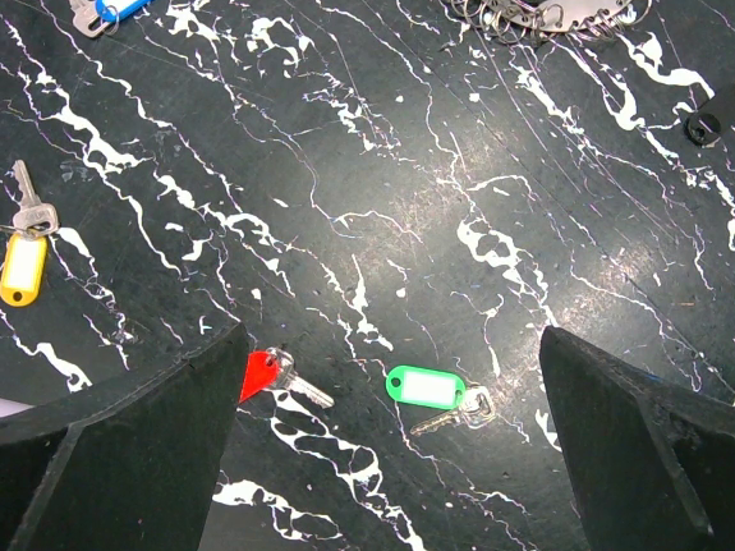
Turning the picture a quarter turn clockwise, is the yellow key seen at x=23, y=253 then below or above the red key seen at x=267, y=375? Above.
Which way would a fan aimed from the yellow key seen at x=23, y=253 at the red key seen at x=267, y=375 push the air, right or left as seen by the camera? Right.
